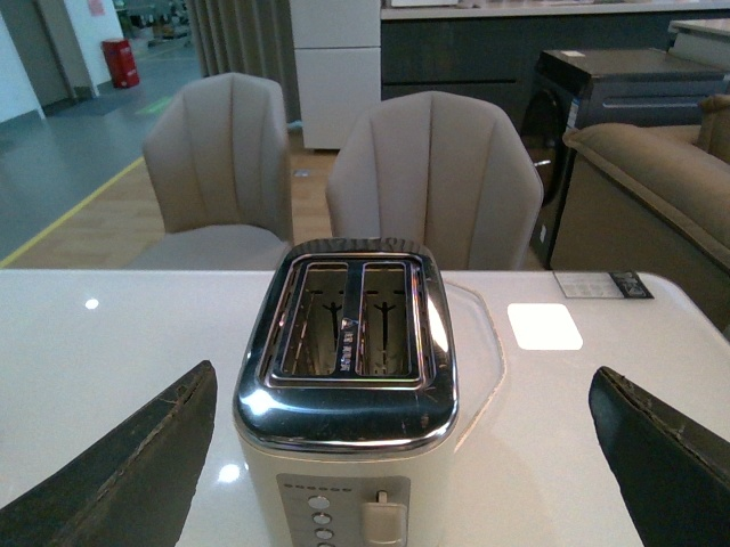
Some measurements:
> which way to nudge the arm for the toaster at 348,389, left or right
Left.
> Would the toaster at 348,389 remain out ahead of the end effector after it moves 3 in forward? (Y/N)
Y.
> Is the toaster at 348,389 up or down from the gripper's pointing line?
Down.
